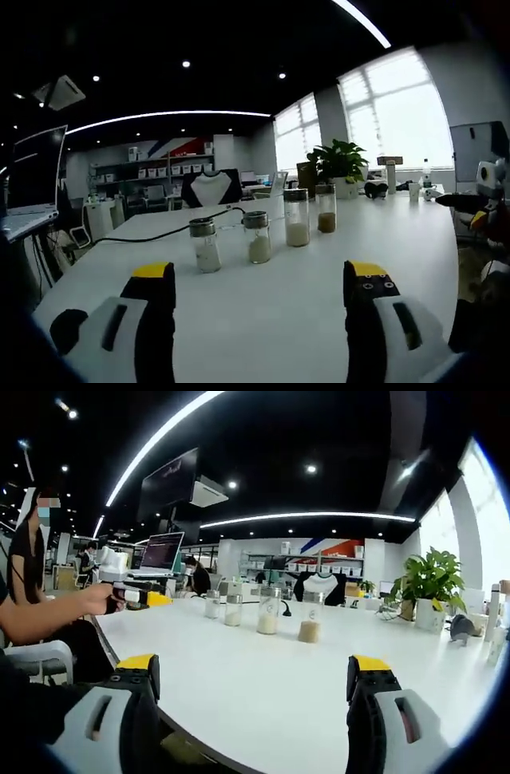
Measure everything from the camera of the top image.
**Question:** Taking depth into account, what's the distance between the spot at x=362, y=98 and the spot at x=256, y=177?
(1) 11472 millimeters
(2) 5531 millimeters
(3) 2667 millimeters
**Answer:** (3)

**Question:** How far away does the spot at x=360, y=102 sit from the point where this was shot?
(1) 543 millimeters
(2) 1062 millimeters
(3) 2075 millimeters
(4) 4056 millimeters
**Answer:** (3)

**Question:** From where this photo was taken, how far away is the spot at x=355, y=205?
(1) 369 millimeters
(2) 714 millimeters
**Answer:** (2)

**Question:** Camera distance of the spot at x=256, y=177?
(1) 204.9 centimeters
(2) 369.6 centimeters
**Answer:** (2)

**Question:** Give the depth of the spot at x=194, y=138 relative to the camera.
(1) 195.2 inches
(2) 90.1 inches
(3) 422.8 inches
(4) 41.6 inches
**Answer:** (1)

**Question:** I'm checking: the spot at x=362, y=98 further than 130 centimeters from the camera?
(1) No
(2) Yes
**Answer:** (2)

